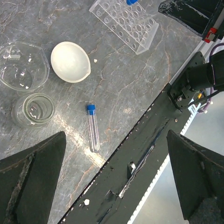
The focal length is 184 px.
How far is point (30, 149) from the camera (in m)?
0.104
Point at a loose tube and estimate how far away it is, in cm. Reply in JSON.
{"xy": [93, 131], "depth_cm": 32.6}
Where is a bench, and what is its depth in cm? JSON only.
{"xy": [129, 84], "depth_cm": 38.3}
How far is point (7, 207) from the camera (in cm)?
7.1
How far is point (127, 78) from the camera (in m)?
0.380
